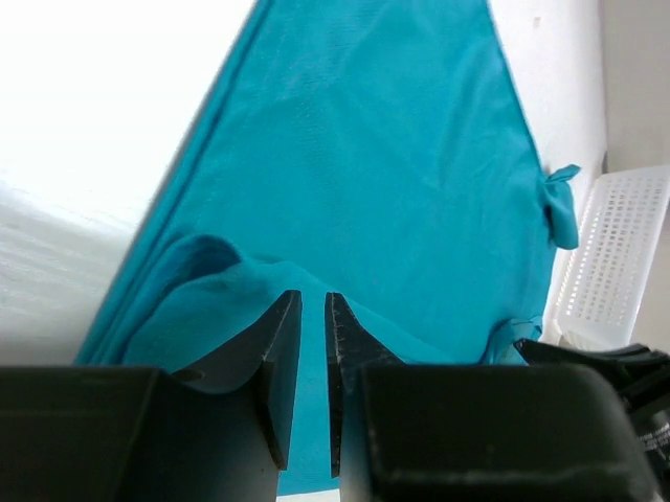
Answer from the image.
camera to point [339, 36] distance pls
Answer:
Approximately 7.2 in.
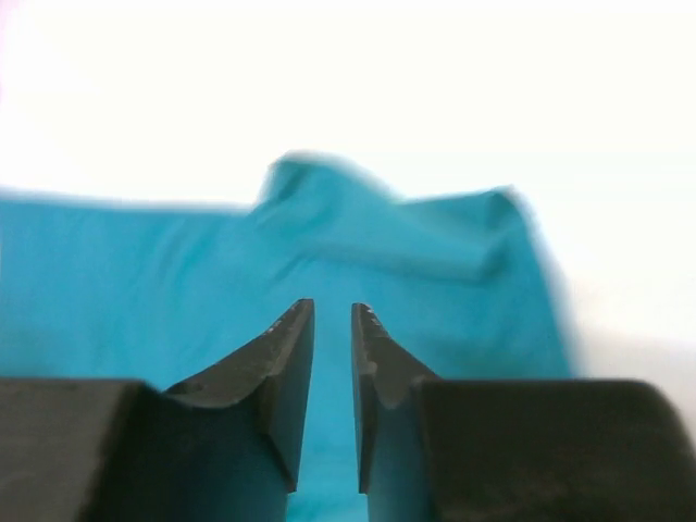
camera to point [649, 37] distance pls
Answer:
Approximately 7.3 in.
